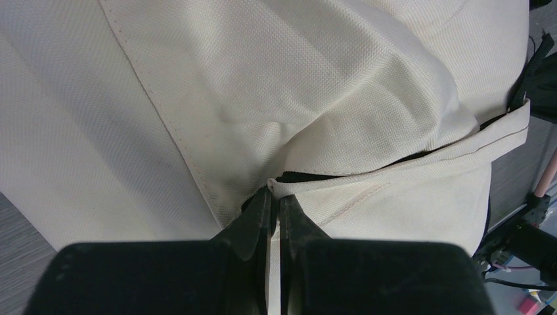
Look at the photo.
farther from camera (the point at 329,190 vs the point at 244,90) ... the point at 329,190
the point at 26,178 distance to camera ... 14.0cm
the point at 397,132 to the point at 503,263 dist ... 53.9cm
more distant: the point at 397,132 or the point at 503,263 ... the point at 503,263
